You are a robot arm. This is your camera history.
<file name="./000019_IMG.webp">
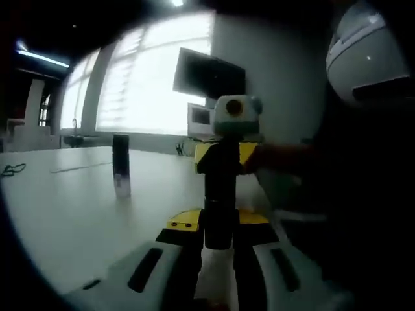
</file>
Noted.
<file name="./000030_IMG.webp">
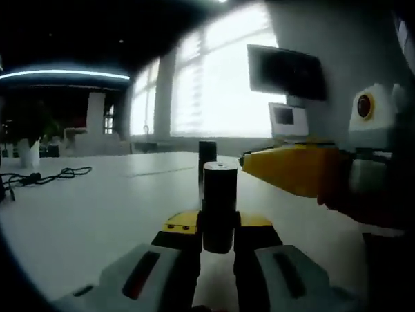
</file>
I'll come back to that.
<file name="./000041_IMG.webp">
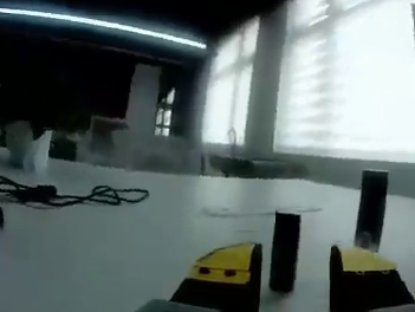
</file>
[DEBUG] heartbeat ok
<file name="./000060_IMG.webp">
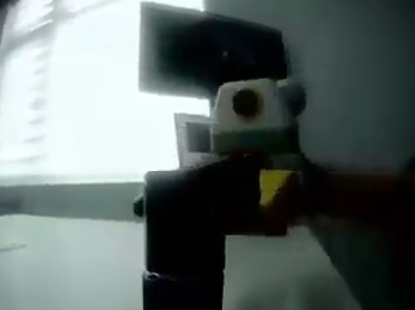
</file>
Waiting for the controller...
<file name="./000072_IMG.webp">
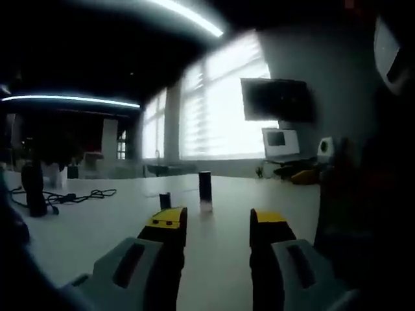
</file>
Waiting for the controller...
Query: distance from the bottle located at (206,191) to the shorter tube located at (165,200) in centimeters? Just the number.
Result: 12.5
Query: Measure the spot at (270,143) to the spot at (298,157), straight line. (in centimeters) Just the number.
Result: 31.5
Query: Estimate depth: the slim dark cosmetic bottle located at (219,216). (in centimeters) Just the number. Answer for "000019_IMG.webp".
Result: 10.9
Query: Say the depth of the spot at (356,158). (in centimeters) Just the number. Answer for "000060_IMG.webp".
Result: 111.5
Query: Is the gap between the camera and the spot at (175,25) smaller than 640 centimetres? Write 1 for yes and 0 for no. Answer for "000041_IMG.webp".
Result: 1
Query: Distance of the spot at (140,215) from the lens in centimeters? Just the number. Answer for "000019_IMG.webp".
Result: 17.5
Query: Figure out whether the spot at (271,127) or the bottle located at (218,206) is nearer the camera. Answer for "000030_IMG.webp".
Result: bottle located at (218,206)
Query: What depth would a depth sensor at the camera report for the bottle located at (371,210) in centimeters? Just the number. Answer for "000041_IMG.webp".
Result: 24.0
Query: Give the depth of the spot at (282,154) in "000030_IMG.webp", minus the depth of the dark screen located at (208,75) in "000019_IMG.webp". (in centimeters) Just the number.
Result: -86.3
